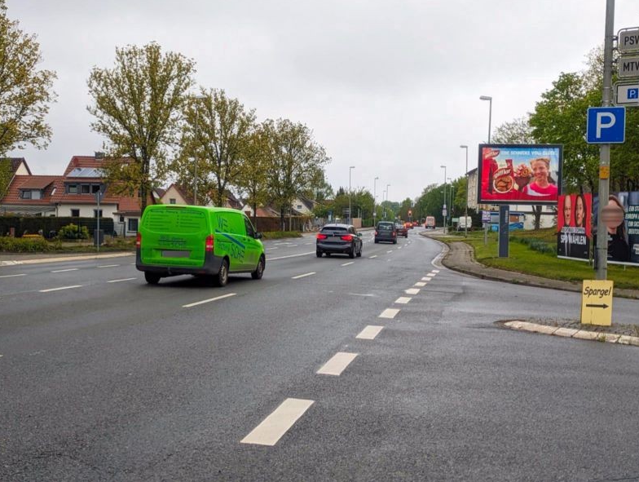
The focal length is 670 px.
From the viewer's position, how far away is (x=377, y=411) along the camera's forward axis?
493cm

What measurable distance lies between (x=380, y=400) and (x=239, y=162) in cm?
5449

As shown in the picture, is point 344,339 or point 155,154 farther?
point 155,154

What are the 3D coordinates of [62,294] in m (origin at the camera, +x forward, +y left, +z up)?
(12.61, 4.86, -1.02)

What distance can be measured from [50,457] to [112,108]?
37.9 meters

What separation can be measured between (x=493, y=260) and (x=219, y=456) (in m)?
25.1

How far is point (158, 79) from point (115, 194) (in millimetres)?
7369

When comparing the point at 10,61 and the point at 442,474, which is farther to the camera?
the point at 10,61

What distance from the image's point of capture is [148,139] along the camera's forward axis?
39278mm

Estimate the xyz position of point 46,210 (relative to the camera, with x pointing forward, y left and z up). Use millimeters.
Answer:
(74327, 30351, 3356)

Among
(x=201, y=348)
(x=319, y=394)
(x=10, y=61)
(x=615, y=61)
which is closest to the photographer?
(x=319, y=394)

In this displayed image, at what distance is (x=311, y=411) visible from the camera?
488 cm

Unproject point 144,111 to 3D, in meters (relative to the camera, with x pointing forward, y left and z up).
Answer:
(39.53, 10.35, 7.67)

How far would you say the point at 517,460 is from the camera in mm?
3959

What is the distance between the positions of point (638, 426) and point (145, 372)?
4.06 meters

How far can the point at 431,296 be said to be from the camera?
14.1 metres

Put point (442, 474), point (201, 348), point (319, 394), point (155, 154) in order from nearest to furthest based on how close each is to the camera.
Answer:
point (442, 474) < point (319, 394) < point (201, 348) < point (155, 154)

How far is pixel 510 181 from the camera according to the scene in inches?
1282

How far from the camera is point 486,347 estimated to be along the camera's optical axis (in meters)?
7.91

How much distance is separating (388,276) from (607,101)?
10.3 m

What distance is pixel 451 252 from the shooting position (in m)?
38.6

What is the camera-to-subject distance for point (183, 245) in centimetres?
1461

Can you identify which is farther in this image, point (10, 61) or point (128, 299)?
point (10, 61)
